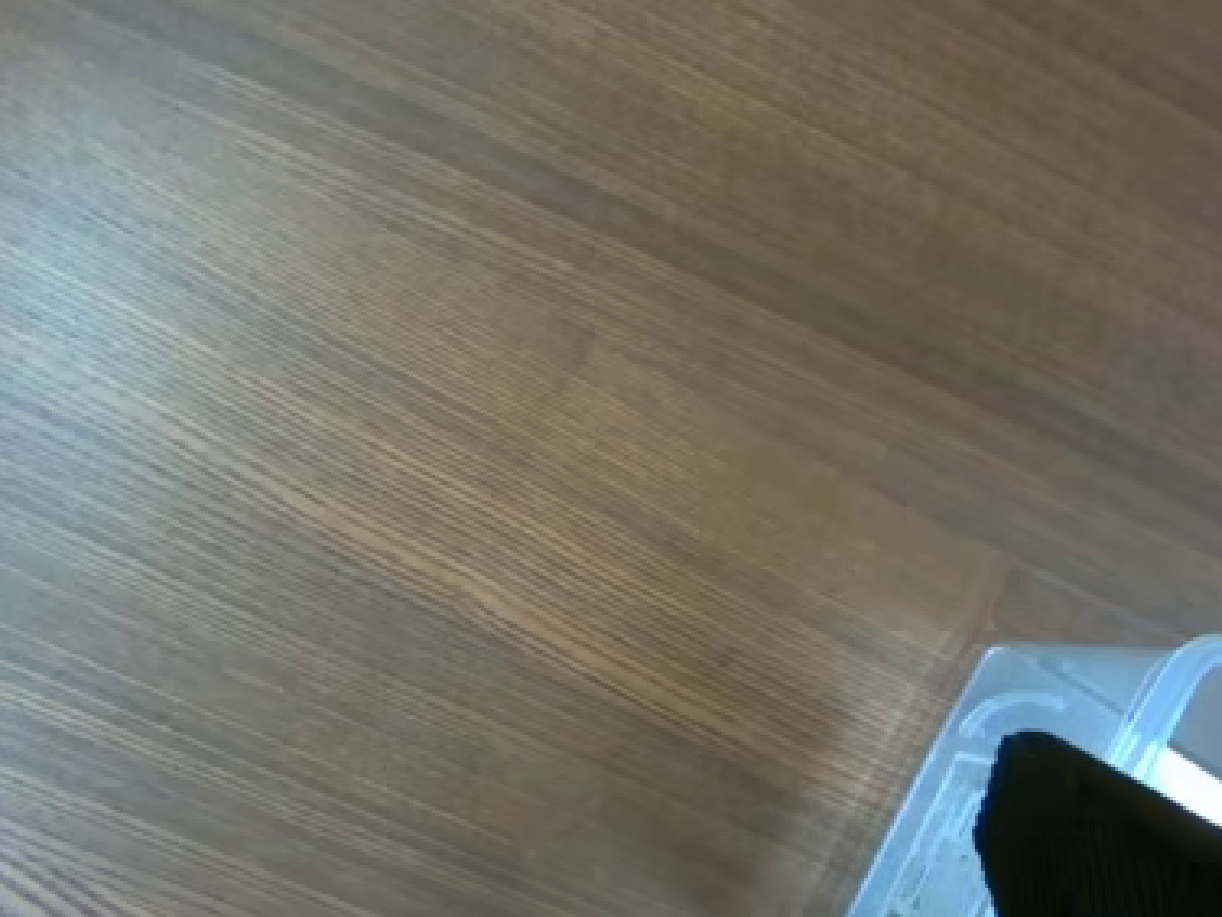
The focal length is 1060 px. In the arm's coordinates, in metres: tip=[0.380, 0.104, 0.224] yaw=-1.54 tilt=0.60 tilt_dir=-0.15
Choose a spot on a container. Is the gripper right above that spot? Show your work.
Container: pixel (1217, 720)
Going straight down, the gripper lands at: (393, 615)
Offset right in the image ≈ 0.285 m
Offset up in the image ≈ -0.036 m
Image right, in the arm's axes = (cos(yaw), sin(yaw)) = (cos(-1.54), sin(-1.54)) = (0.031, -1.000)
Image up, in the arm's axes = (-sin(yaw), cos(yaw)) = (1.000, 0.031)
Move = offset right × image right + offset up × image up = 0.285 × (0.031, -1.000) + (-0.036) × (1.000, 0.031) = (-0.027, -0.286) m
Target = tip + move = (0.380, 0.104) + (-0.027, -0.286) = (0.353, -0.182) m
Length of the move = √((-0.027)² + (-0.286)²) = 0.287 m
Lined up (within 0.02 m)? 0.287 ≥ 0.02, so no
